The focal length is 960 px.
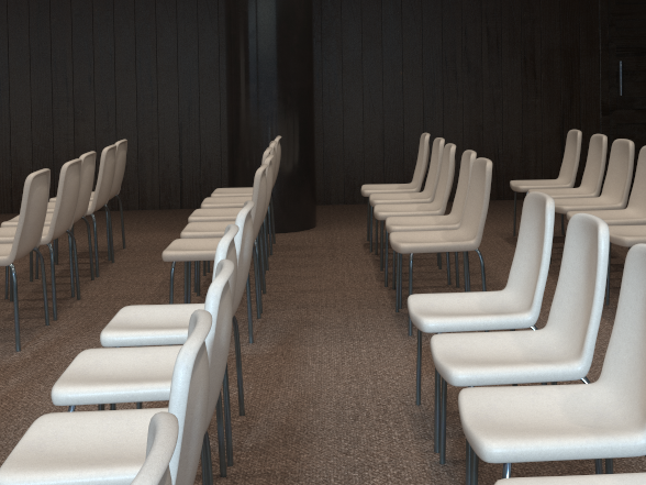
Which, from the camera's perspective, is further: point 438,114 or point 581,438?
point 438,114

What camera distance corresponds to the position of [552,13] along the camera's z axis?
9967 mm

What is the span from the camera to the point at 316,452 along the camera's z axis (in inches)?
145

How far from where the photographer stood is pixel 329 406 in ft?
13.7

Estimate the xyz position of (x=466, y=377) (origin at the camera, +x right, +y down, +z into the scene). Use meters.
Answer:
(0.44, 0.40, 2.99)

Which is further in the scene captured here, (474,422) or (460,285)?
(460,285)

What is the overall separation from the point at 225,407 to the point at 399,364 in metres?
1.33

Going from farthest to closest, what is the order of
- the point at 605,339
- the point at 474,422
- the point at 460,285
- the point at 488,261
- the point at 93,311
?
the point at 488,261 > the point at 460,285 > the point at 93,311 > the point at 605,339 > the point at 474,422

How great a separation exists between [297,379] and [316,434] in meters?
0.68

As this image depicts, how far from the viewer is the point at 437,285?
6.33m

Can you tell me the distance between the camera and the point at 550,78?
33.1ft

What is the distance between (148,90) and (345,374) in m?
6.17

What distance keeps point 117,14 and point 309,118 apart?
8.88ft

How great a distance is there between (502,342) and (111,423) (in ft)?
4.38

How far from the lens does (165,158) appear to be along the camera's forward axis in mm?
10143

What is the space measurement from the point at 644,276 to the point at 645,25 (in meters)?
8.21

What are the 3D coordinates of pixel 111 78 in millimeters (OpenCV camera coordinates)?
(-2191, -1696, 9990)

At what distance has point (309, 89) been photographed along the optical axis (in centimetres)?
852

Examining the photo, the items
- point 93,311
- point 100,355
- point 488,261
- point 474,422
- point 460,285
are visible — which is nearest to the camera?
point 474,422

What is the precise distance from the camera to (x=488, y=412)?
268 centimetres

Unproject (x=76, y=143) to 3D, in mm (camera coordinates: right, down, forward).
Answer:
(-2549, -1033, 10101)

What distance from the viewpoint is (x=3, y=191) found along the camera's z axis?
1017 cm

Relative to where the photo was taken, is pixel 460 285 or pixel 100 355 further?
pixel 460 285
